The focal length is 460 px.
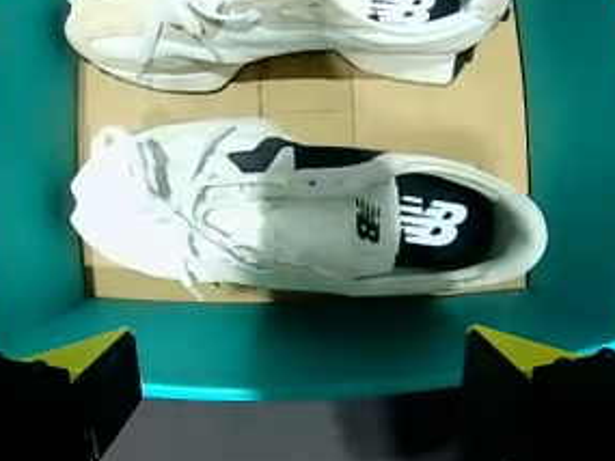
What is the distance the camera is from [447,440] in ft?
1.213

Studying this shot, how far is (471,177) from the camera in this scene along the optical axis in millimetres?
240

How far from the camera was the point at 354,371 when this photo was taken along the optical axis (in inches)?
8.72

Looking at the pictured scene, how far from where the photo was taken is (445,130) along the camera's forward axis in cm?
32.8

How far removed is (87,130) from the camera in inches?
12.34

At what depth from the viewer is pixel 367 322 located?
0.292 metres

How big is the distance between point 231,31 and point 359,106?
0.124 metres

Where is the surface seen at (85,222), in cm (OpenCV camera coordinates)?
(-14.0, -0.2, 26.6)

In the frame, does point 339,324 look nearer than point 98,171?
No

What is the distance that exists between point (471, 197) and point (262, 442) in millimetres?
259

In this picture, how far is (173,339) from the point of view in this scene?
262 mm

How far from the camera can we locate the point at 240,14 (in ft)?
0.708

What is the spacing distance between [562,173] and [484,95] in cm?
8.7

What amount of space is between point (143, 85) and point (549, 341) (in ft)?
1.027

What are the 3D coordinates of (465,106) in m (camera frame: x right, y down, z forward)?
(0.121, -0.093, 0.327)

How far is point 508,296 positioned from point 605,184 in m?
0.121

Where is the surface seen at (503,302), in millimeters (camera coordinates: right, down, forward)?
(143, 56, 312)

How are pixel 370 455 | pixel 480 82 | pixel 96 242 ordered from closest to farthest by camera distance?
pixel 96 242 → pixel 480 82 → pixel 370 455

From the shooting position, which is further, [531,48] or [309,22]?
[531,48]

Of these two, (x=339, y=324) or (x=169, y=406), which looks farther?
(x=169, y=406)

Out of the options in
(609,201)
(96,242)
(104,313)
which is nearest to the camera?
(609,201)

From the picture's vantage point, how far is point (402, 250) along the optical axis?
288mm

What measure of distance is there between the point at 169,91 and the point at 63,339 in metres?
0.188
